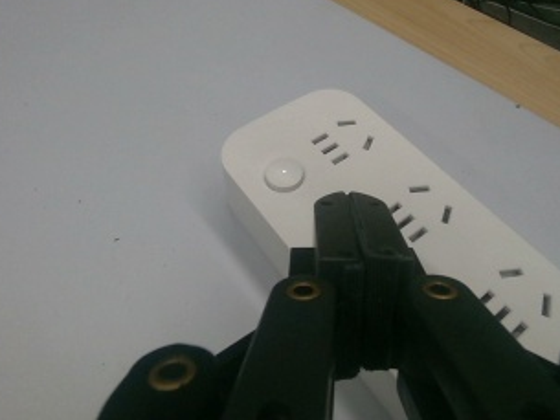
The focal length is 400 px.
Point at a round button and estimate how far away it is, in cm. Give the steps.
Pixel: (285, 173)
Endpoints: (265, 175), (303, 175)
Span in the image = 303 - 265 = 38 px
Real span ≈ 1.5 cm
Distance = focal length * real span / span in the image = 400 * 1.5 / 38 = 15.8 cm
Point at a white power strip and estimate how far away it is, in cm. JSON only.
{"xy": [320, 149], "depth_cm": 16.0}
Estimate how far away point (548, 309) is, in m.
0.125
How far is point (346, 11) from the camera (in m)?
0.275
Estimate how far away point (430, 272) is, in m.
0.131
